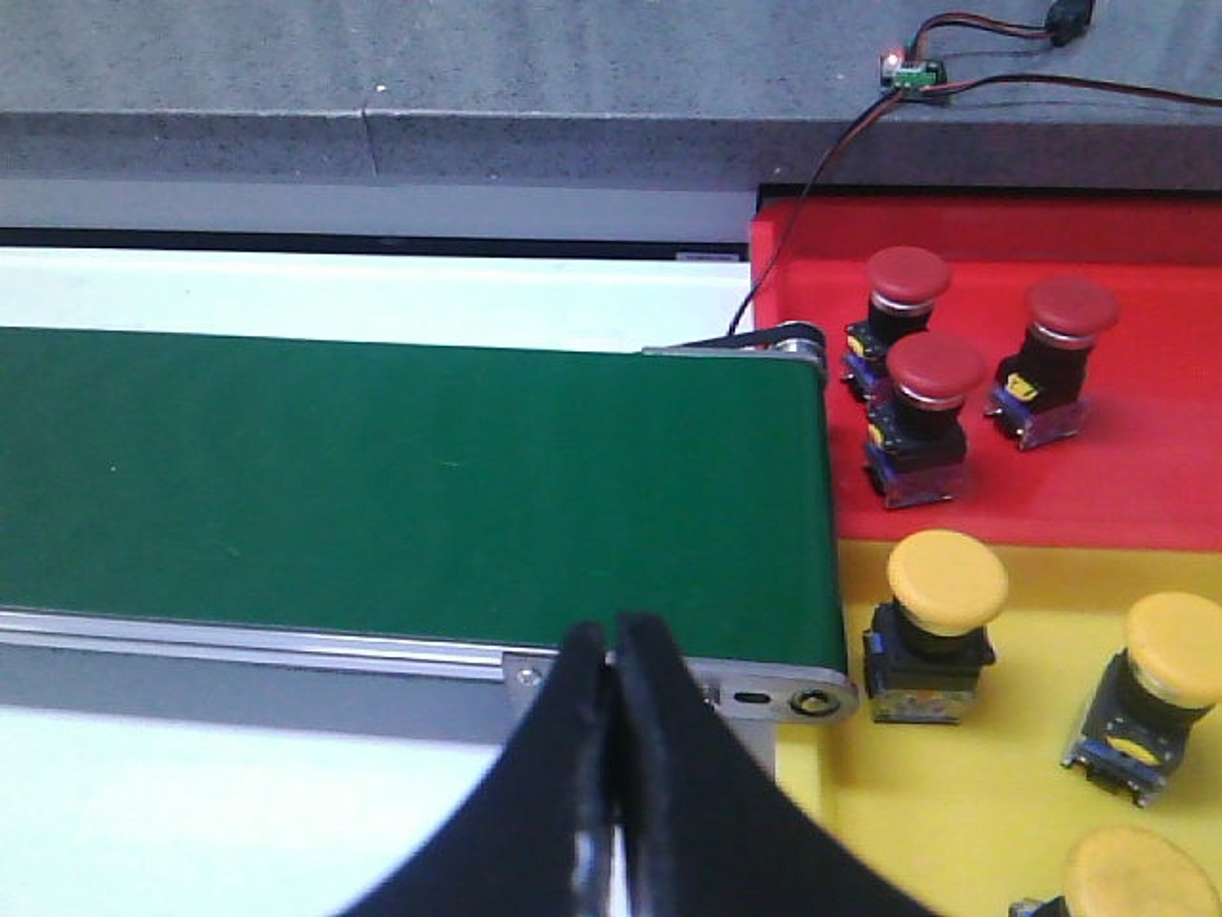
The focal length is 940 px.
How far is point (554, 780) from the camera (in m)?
0.078
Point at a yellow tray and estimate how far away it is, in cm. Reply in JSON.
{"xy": [969, 812], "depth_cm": 32.8}
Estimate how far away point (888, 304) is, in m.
0.424
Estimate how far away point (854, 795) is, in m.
0.334
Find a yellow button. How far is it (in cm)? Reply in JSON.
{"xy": [948, 577], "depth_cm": 30.6}
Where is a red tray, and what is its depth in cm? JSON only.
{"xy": [1135, 482], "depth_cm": 42.9}
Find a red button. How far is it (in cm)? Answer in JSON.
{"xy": [905, 272], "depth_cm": 42.3}
